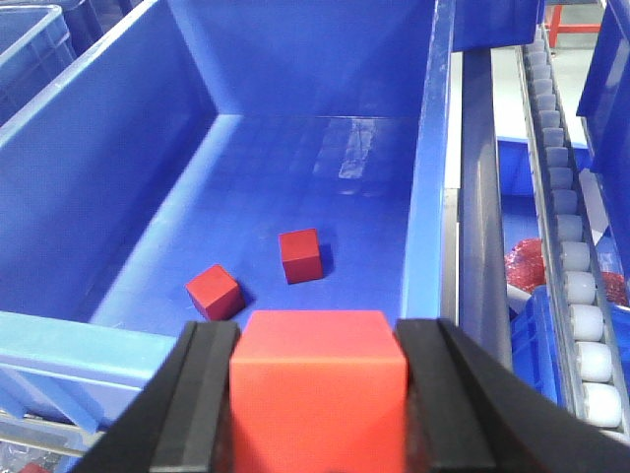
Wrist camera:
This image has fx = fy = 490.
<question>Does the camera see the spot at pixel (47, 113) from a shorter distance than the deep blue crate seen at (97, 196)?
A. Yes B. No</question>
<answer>A</answer>
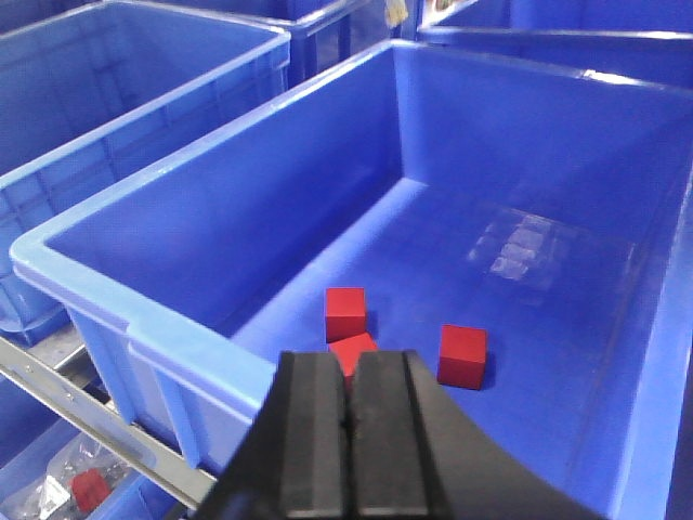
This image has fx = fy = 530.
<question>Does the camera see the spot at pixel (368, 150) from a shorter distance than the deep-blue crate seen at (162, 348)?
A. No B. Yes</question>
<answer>A</answer>
